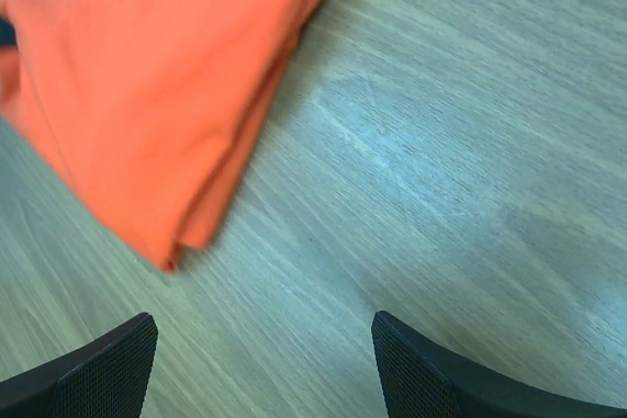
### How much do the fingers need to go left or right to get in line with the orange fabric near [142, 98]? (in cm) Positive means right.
-7.0

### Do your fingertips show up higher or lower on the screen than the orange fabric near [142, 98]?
lower

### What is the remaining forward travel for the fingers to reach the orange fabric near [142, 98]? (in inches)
5.8

